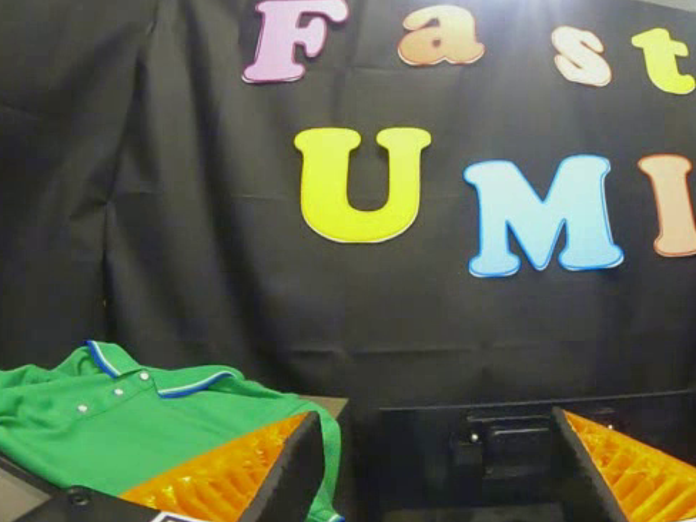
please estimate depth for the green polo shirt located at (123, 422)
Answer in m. 0.336 m
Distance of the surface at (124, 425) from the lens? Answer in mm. 331 mm
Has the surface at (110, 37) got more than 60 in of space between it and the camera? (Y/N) N
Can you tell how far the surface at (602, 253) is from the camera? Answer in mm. 939 mm
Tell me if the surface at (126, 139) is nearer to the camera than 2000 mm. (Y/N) Y
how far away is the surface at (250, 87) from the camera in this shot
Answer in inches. 44.4 in
